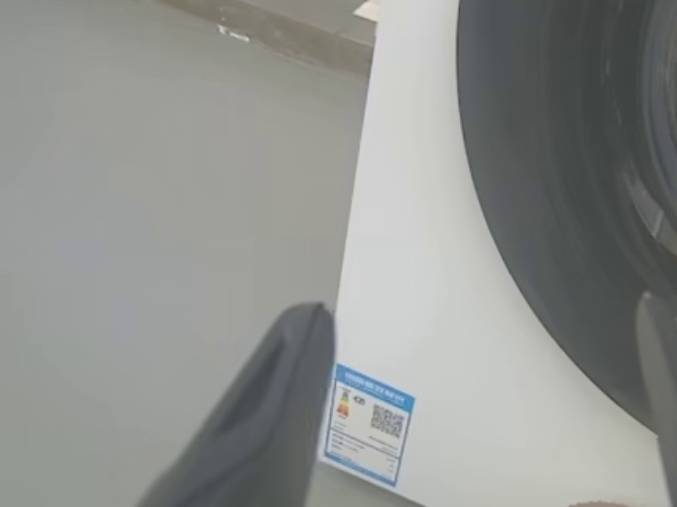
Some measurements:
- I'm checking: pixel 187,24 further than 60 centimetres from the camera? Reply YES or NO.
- YES.
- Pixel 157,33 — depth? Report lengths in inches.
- ~55.5 inches.
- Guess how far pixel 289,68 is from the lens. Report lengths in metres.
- ~1.367 metres.
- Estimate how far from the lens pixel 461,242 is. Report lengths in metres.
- ~0.500 metres.
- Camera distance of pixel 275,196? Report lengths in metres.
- ~1.062 metres.
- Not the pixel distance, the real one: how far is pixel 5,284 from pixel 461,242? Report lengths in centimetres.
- ~55.2 centimetres.
